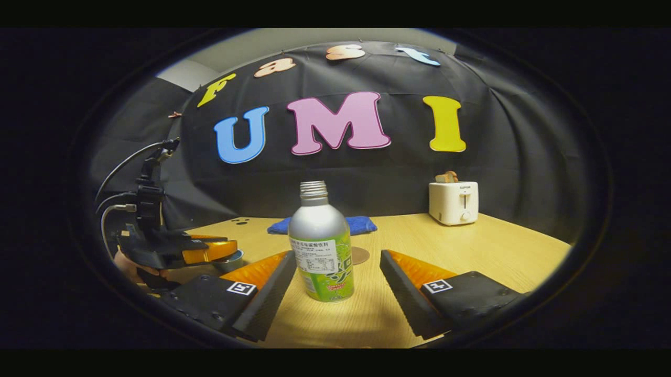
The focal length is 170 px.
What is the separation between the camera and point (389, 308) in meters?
0.18

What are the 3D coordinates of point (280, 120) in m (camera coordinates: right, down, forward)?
(-0.202, -0.387, 0.596)

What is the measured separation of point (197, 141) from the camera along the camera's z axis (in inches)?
25.89

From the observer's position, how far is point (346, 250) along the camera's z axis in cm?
19.0

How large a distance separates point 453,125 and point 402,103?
230 millimetres

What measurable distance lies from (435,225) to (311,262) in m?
0.45

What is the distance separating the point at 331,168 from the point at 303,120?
0.24 meters

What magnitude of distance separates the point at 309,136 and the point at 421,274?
0.63 metres

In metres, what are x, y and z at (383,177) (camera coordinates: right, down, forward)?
(0.196, -0.115, 0.612)

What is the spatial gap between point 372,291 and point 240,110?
0.89 m

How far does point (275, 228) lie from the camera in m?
0.56

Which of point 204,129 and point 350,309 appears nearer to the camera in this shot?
point 350,309

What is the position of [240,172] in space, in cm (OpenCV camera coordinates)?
(-40.8, -16.7, 69.4)

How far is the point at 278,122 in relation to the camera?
0.60 meters

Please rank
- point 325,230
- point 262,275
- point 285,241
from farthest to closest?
point 285,241
point 325,230
point 262,275

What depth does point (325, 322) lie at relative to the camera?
0.16 metres

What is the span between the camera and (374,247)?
1.278 ft

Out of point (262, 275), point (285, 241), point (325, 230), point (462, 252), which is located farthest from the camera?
point (285, 241)

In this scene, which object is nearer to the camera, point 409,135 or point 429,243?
point 429,243

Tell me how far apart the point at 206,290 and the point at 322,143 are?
0.63 meters

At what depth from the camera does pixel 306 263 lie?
0.18 metres

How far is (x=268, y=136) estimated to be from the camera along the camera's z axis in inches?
24.57

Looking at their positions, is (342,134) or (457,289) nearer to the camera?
(457,289)
